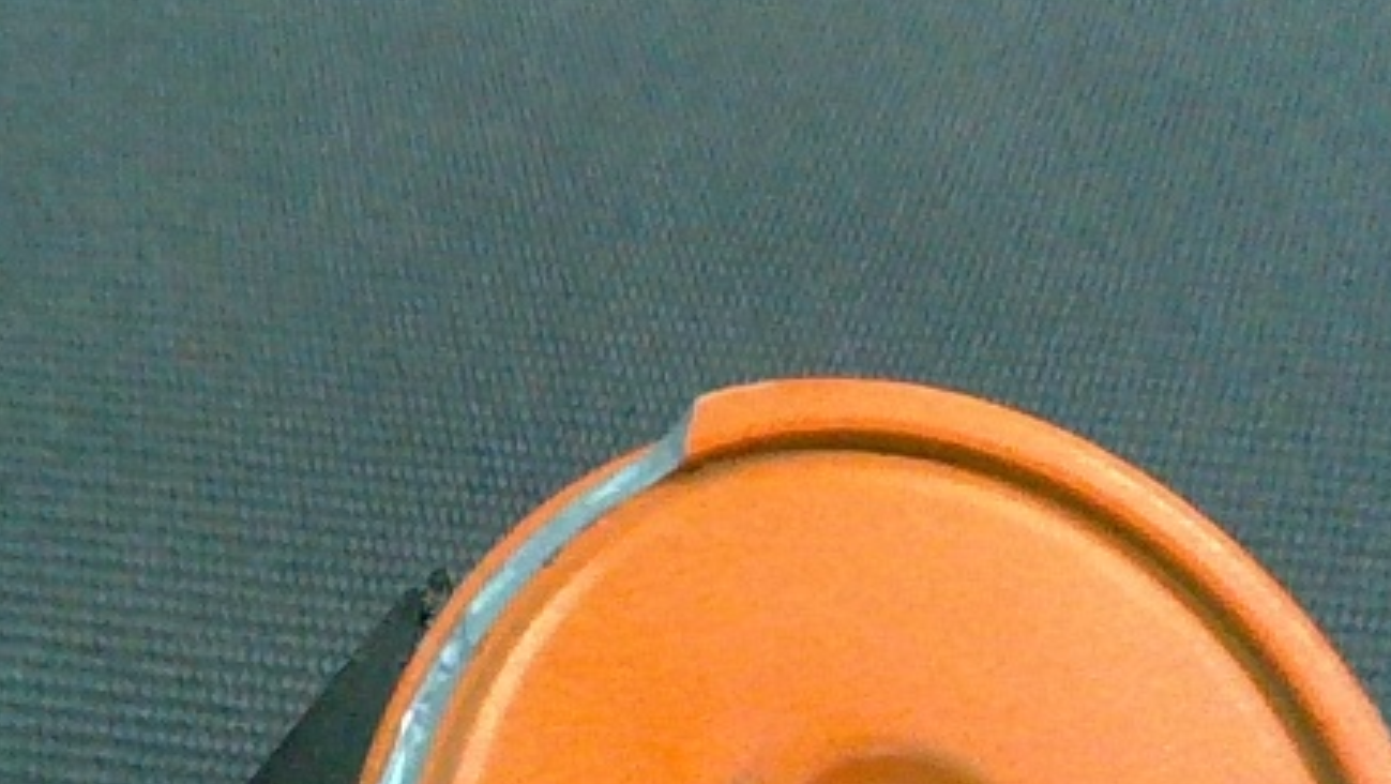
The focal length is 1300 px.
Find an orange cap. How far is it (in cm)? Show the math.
Position in the image: (865, 734)
Opposite edges: (383, 727), (1382, 727)
Span in pixels = 1382 − 383 = 999 px
Actual span ≈ 5.1 cm
Distance = focal length × actual span ÷ span in pixels = 1300 × 5.1 ÷ 999 = 6.6 cm
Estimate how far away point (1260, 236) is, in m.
0.191
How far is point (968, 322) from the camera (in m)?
0.181
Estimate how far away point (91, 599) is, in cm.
15.8
